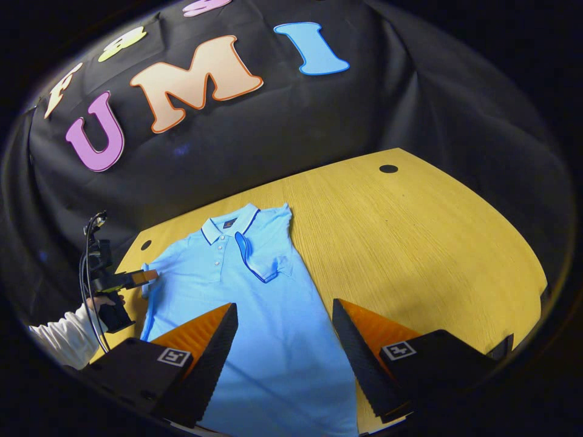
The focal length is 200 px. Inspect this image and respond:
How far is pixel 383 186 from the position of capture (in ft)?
1.46

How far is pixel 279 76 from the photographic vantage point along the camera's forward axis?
41.5cm

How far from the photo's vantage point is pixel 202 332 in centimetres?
9.0

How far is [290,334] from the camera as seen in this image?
222 mm

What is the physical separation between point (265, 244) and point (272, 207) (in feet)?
0.49

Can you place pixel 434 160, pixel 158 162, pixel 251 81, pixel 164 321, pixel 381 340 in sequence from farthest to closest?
pixel 434 160 → pixel 158 162 → pixel 251 81 → pixel 164 321 → pixel 381 340

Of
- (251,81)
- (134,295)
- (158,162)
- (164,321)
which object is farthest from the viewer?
(158,162)

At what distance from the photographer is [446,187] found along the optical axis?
1.212ft

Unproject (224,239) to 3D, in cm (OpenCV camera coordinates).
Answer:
(-15.6, 5.5, 43.3)

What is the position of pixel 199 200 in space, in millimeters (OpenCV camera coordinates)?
(-313, -71, 609)

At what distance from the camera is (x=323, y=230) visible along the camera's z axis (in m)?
0.38

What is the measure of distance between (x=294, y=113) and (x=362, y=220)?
395mm

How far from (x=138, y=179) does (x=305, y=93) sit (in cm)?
61.8

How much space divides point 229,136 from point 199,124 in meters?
0.10

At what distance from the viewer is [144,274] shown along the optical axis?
30.6cm

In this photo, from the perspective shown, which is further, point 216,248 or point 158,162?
point 158,162

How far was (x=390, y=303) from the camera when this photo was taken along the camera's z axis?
222mm

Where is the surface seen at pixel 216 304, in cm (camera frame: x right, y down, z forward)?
(-12.8, 16.9, 28.6)

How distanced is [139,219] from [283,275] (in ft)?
2.12

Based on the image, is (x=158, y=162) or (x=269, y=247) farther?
(x=158, y=162)

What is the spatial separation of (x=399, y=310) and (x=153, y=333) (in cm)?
42.7

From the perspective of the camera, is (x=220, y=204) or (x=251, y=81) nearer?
(x=251, y=81)

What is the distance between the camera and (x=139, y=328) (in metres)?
0.26
